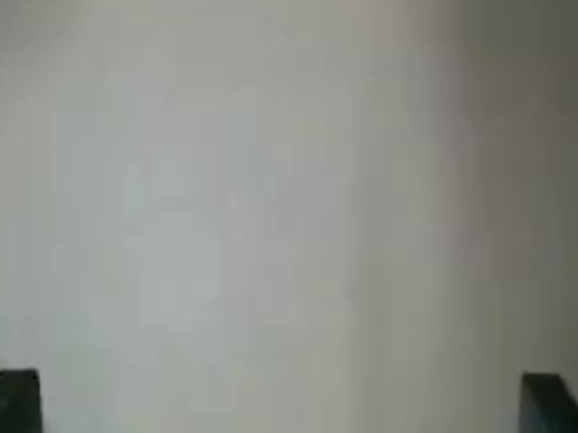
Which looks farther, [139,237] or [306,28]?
[139,237]

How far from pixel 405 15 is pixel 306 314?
0.769 ft

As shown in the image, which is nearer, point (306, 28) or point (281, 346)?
point (306, 28)

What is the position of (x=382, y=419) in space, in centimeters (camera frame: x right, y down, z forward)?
(7.2, 15.5, 64.3)

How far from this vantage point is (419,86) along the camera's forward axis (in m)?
0.57

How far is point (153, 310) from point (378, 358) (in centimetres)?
17.3

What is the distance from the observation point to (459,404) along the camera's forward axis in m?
0.64

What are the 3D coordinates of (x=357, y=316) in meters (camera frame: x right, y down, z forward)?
(0.052, 0.075, 0.623)

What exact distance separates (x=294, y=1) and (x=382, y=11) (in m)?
0.06

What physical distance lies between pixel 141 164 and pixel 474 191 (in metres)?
0.24

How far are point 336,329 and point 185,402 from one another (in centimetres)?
13.1

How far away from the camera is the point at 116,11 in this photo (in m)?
0.57

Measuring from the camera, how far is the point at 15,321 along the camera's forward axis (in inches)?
25.23

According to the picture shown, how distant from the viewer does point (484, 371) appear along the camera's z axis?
2.060 ft

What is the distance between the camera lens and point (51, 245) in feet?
2.04

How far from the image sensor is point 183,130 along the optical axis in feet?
1.95

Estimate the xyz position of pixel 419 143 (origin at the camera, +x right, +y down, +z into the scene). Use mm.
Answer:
(95, -53, 586)

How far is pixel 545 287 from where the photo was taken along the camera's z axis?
0.61 metres

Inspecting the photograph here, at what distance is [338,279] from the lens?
0.62 meters

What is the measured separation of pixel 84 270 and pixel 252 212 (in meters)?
0.14
